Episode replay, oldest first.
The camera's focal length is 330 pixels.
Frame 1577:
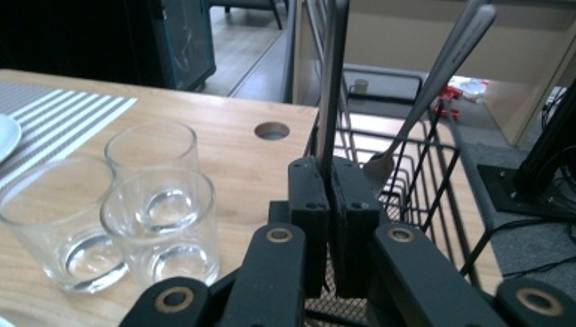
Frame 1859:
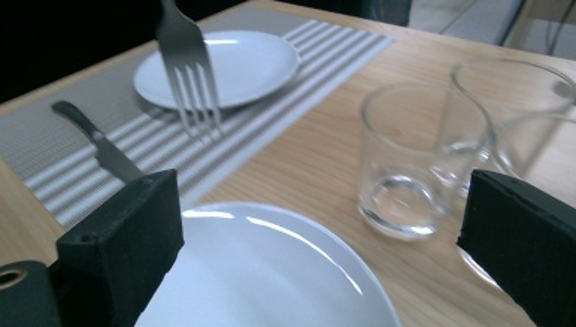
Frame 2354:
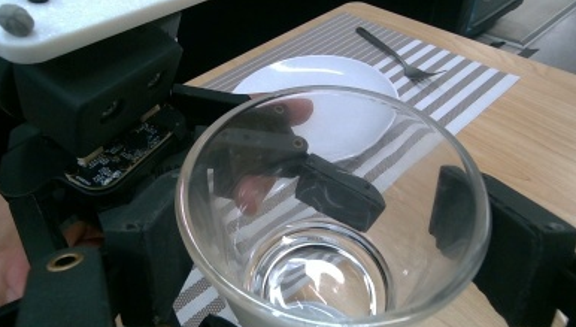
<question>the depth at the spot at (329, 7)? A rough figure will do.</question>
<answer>5 ft</answer>
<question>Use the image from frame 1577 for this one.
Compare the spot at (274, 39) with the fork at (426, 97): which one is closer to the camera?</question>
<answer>the fork at (426, 97)</answer>
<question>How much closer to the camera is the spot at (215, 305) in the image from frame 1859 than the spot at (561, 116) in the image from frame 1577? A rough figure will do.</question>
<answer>3 ft</answer>
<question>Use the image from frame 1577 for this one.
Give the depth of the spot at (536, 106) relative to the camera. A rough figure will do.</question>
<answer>5 ft</answer>
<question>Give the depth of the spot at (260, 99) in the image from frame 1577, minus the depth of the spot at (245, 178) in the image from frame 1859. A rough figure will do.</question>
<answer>6 ft</answer>
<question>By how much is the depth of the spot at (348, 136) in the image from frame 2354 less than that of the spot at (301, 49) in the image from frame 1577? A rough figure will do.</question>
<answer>5 ft</answer>
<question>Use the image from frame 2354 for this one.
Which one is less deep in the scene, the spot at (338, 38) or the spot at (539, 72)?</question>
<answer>the spot at (539, 72)</answer>
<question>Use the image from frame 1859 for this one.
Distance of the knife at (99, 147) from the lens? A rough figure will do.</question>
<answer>1 ft</answer>
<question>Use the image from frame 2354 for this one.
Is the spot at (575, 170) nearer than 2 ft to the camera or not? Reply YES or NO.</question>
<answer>YES</answer>
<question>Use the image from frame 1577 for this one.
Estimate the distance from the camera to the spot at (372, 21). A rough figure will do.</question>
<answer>5 ft</answer>
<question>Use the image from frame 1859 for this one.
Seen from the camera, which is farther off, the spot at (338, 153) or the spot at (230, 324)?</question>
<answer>the spot at (338, 153)</answer>
